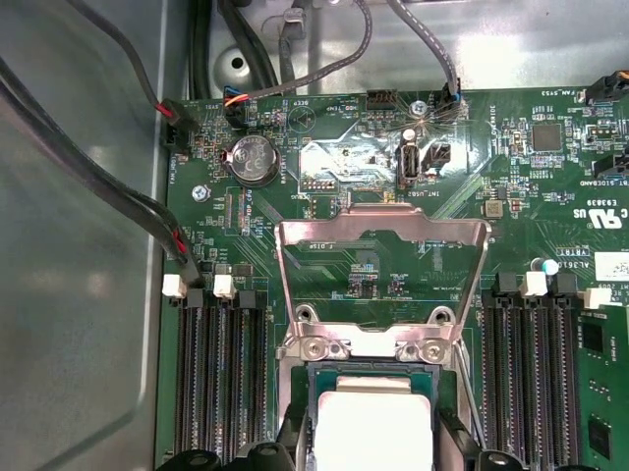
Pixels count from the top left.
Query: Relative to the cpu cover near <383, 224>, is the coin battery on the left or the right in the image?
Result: Left
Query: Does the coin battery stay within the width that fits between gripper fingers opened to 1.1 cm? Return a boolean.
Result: False
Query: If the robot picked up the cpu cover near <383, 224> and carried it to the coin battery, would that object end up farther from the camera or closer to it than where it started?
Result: Farther
